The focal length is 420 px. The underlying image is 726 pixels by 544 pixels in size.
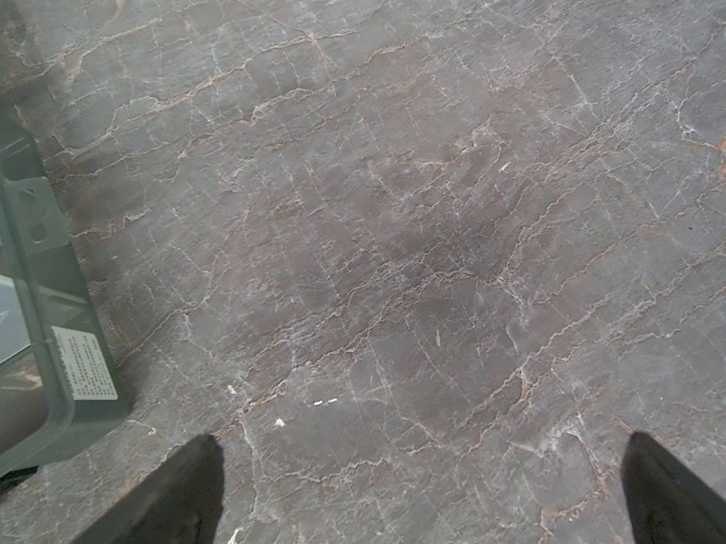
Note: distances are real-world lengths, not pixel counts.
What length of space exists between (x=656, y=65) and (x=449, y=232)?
0.170 m

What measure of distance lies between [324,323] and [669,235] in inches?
7.51

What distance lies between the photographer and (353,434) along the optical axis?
21.1cm

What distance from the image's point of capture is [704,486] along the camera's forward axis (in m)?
0.071

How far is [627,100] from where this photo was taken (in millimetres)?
227

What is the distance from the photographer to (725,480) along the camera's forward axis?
0.571 feet

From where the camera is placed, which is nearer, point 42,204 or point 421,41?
point 42,204

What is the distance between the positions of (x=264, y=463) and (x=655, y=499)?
6.89 inches

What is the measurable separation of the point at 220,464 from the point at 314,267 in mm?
136

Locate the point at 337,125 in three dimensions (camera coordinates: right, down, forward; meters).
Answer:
(-0.014, -0.087, 0.258)

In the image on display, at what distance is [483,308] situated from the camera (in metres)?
0.213

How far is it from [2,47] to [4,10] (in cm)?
3.5

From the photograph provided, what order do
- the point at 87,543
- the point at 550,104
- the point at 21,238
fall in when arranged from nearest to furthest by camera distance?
the point at 87,543 < the point at 21,238 < the point at 550,104

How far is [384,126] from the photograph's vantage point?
9.92 inches

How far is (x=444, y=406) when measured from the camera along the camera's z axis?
20.6 centimetres

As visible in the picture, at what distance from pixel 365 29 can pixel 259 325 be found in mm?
194

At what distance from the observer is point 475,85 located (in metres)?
0.248

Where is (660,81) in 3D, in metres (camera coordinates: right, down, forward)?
(0.185, -0.111, 0.226)

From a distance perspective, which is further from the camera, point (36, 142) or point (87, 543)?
point (36, 142)

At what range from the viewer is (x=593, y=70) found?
9.29 inches

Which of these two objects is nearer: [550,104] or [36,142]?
[550,104]

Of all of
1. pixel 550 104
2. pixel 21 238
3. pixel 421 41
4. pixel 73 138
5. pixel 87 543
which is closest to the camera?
pixel 87 543

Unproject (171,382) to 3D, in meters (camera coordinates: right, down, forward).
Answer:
(-0.094, 0.051, 0.235)
